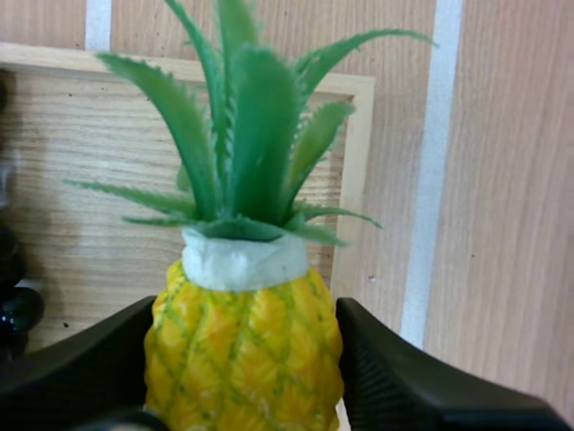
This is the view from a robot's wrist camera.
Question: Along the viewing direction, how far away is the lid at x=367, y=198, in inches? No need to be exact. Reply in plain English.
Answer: I can't see the lid here.

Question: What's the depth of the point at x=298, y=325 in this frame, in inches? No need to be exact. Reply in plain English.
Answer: Maybe 3 inches.

